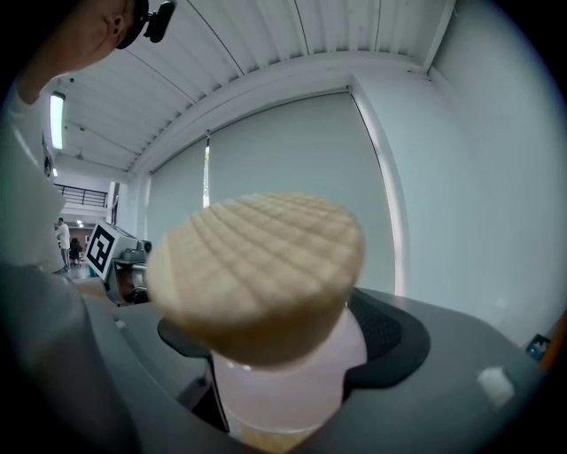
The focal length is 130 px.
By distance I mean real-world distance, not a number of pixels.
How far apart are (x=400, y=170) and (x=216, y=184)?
5.309ft

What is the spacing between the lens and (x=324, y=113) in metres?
1.004

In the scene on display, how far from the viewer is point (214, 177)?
52.63 inches

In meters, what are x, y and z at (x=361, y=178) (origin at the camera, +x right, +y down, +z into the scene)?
(0.572, -0.345, 0.903)

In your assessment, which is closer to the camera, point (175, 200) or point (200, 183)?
point (200, 183)

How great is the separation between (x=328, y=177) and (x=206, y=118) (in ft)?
5.290

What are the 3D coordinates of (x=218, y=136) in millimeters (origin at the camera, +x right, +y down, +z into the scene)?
(-823, -1075, 1373)

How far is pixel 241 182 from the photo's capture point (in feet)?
3.999

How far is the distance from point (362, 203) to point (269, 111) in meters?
1.319

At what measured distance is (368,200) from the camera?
2.885 ft

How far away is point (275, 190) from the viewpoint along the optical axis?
1.108 m

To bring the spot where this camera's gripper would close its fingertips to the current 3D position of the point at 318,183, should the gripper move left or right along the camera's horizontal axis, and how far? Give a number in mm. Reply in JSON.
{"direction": "right", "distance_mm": 266}

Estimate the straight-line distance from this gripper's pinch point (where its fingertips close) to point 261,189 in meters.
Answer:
1.120

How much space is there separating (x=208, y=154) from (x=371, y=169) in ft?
5.703

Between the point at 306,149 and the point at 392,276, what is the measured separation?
47.46 inches

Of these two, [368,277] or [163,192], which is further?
[163,192]

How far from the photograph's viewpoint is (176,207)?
1.558 meters

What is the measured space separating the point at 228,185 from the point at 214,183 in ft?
0.690

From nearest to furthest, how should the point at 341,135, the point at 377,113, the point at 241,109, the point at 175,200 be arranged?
1. the point at 377,113
2. the point at 341,135
3. the point at 241,109
4. the point at 175,200

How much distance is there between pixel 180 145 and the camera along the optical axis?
4.977ft

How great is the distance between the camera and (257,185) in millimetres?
1162

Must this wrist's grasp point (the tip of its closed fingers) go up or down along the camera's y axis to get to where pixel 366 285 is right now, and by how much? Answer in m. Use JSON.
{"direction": "down", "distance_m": 0.395}

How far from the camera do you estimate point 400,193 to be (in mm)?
705

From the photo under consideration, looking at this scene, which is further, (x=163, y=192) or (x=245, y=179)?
(x=163, y=192)

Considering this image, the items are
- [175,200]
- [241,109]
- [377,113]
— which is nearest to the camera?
[377,113]

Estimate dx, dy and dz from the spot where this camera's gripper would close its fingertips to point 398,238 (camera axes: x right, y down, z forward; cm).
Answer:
(79.8, 5.0, 66.4)

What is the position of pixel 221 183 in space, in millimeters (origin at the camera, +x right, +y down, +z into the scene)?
(-666, -434, 1297)
